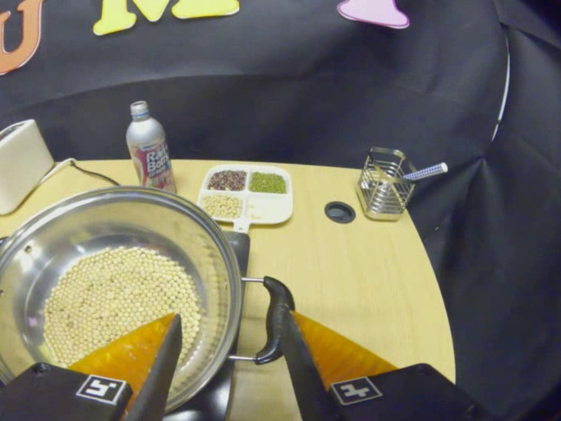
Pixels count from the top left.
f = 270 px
Measured from the camera, the farther of point (304, 281) and point (196, 71) is point (196, 71).
distance from point (225, 57) to point (260, 269) is roughly 46 cm
For point (225, 57) versus point (214, 156), the deeper object is point (214, 156).
Looking at point (161, 110) and point (260, 269), the camera sits closer to point (260, 269).
Point (2, 198) has a depth from the camera of 32 cm.
